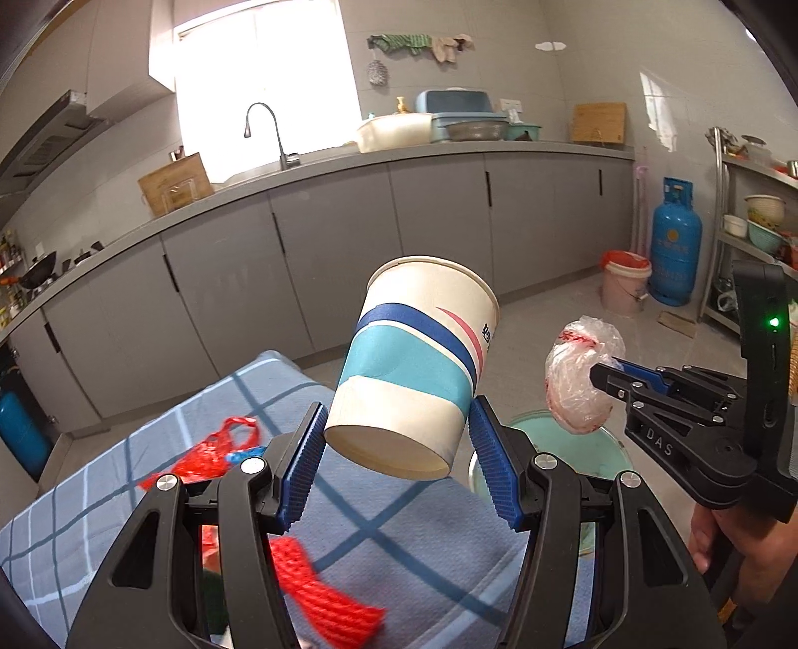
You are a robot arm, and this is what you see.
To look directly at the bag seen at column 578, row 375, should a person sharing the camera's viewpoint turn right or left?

Right.

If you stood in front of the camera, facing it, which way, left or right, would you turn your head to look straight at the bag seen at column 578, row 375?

Left.

